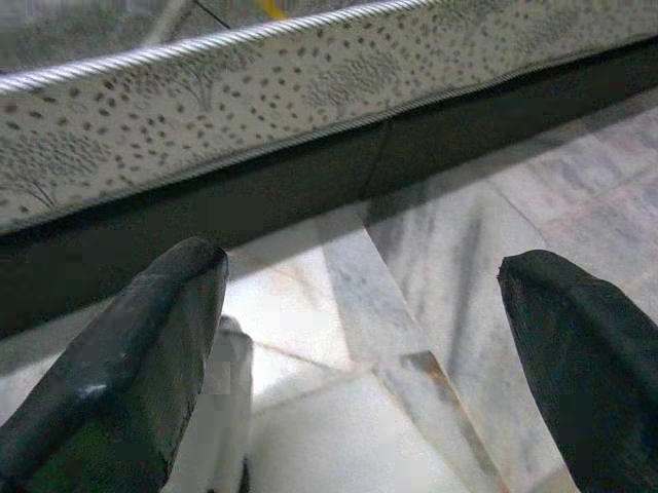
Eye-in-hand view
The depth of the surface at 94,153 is 33.7 cm.
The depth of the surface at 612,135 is 90.3 cm.
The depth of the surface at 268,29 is 31.9 cm.
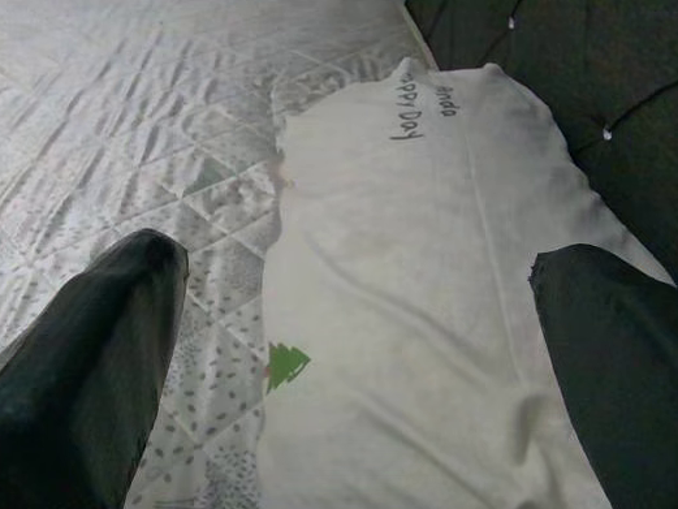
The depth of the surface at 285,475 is 35.2 cm.
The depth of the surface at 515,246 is 39.1 cm.
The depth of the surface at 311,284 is 42.6 cm.
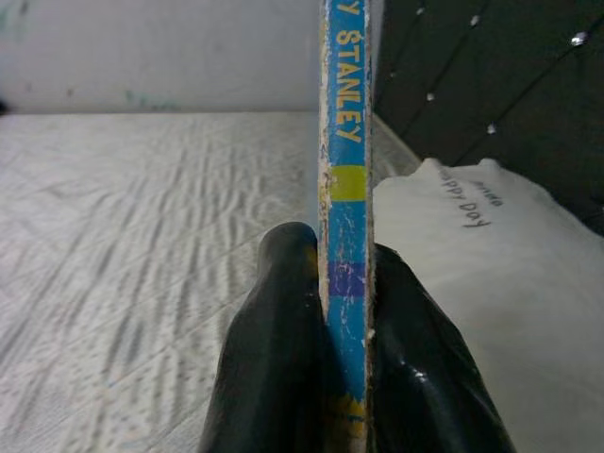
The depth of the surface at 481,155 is 77.3 cm.
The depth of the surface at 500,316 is 38.2 cm.
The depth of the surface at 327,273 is 6.4 cm.
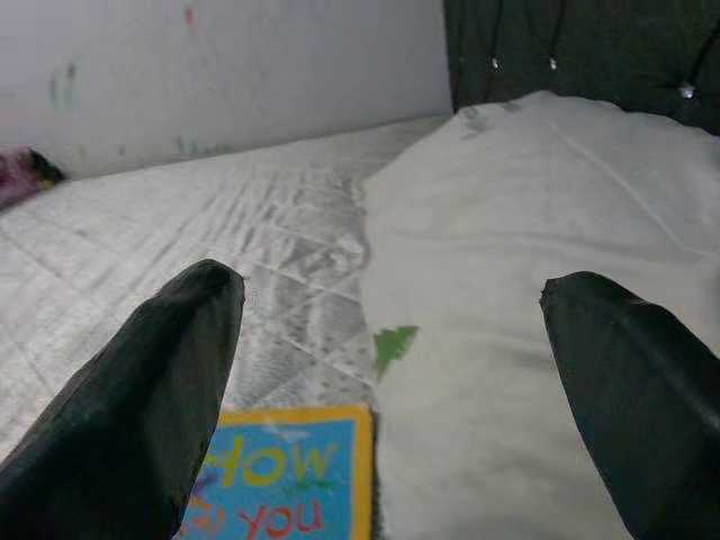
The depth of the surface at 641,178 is 26.4 cm.
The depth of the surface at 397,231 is 37.7 cm.
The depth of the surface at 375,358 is 30.6 cm.
